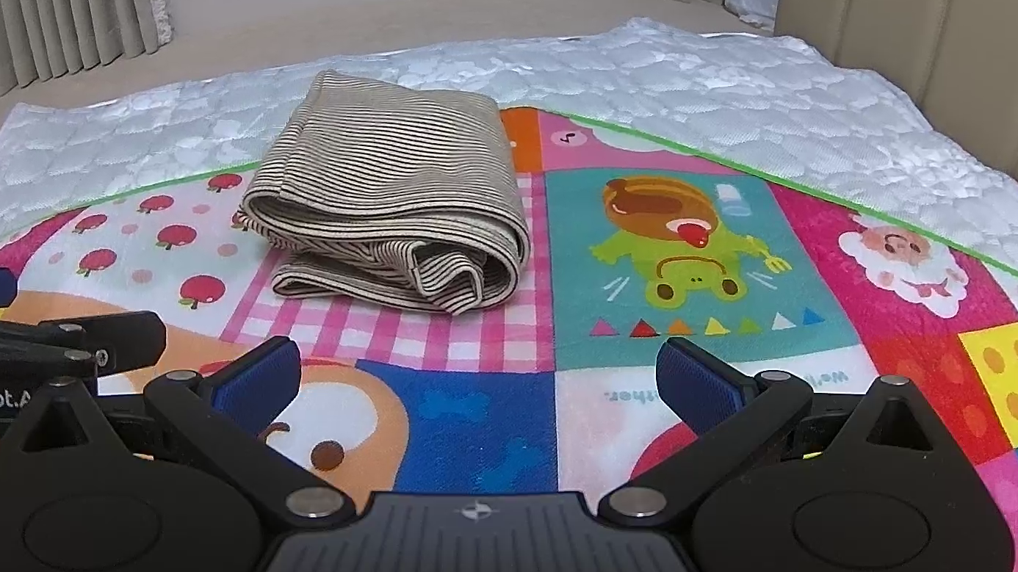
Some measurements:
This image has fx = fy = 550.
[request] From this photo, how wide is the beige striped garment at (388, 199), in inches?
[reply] About 6.3 inches
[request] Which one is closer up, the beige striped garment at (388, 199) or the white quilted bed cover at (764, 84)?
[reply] The beige striped garment
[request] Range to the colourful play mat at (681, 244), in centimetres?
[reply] About 35.7 centimetres
